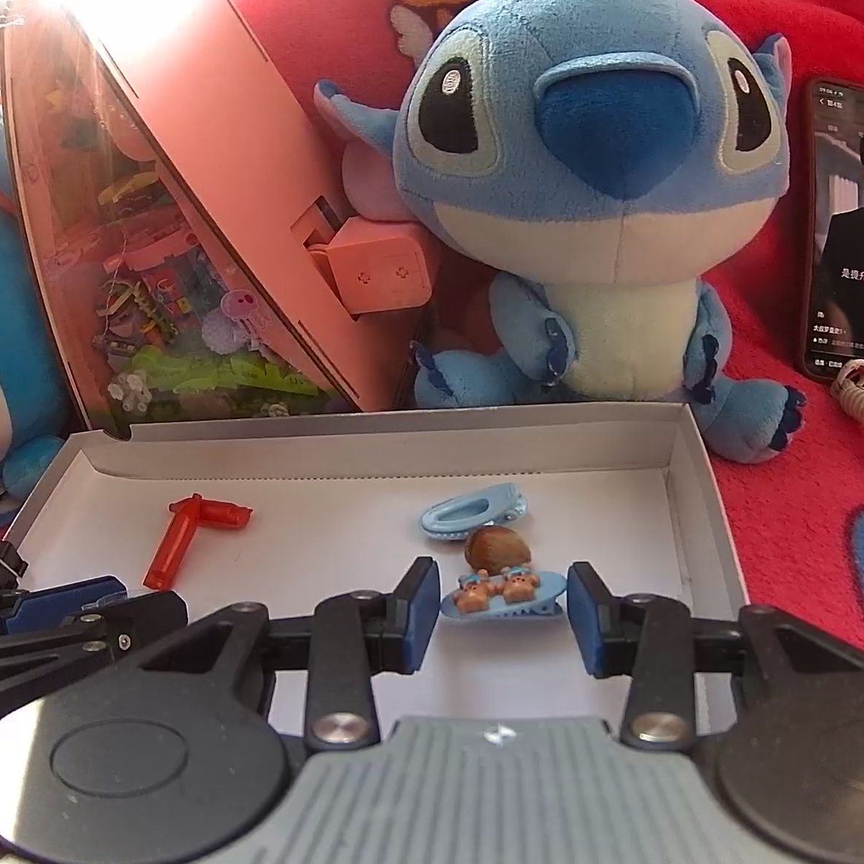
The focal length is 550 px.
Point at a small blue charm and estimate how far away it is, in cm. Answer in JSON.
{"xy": [453, 520], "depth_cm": 19.3}
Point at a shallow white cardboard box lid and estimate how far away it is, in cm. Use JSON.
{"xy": [616, 484], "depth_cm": 20.9}
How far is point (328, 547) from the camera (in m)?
0.20
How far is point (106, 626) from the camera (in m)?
0.12
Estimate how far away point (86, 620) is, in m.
0.11
